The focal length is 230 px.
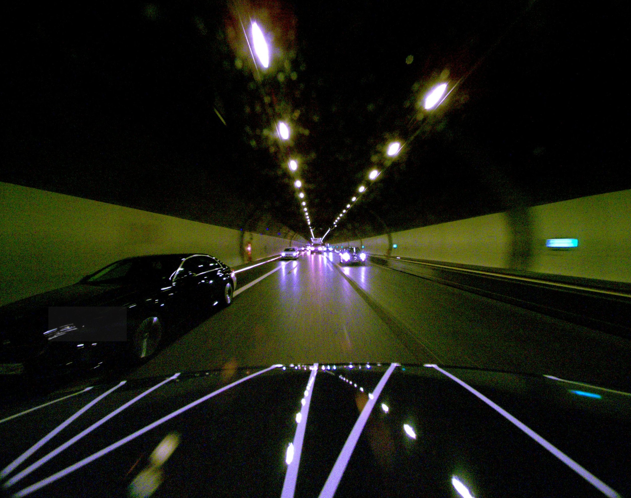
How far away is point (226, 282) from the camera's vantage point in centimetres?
613

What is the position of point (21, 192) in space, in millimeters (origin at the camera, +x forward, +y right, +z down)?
(5257, -6645, -1278)

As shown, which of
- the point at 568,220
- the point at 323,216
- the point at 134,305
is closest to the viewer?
the point at 134,305

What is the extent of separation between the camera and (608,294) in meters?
6.49

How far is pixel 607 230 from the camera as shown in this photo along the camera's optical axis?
7884 millimetres

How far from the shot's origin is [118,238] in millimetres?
8021

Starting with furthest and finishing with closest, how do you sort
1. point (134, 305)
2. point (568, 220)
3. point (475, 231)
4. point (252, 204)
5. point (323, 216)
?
1. point (323, 216)
2. point (252, 204)
3. point (475, 231)
4. point (568, 220)
5. point (134, 305)

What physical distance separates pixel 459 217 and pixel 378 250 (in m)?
21.8

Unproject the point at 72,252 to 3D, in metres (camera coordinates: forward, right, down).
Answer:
(6.47, -6.78, 0.09)

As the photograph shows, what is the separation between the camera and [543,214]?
9.96 metres

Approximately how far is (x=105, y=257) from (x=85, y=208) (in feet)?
5.40

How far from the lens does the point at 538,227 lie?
1028cm

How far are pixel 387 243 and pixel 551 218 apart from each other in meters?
23.0

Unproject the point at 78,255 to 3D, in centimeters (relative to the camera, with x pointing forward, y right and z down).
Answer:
(664, -677, 17)

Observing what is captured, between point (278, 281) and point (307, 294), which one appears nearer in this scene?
point (307, 294)

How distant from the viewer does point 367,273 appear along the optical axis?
1278 centimetres

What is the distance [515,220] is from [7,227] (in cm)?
1790

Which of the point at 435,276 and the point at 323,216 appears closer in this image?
the point at 435,276

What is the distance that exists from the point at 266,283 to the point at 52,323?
8.10 meters

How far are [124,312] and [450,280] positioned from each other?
864 centimetres

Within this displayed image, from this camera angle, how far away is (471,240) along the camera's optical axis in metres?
14.9

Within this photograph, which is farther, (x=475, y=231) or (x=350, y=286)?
(x=475, y=231)

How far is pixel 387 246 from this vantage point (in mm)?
32696
